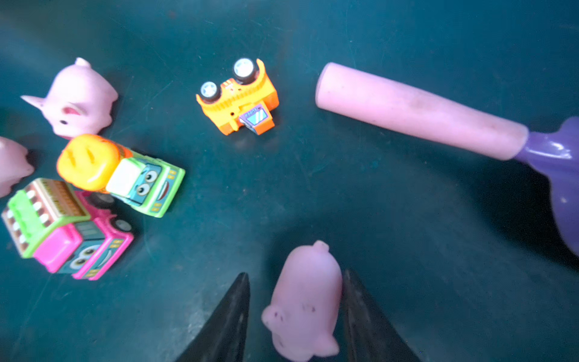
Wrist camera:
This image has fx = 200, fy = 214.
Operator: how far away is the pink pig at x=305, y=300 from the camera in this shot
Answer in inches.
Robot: 3.3 in
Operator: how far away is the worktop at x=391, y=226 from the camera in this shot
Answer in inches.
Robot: 4.6 in
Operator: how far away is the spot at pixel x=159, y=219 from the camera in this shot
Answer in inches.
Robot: 5.0 in
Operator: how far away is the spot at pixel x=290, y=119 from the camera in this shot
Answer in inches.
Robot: 5.4 in
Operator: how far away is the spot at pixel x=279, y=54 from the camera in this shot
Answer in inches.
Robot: 6.0 in
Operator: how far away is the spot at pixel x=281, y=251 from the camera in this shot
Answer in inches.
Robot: 4.6 in
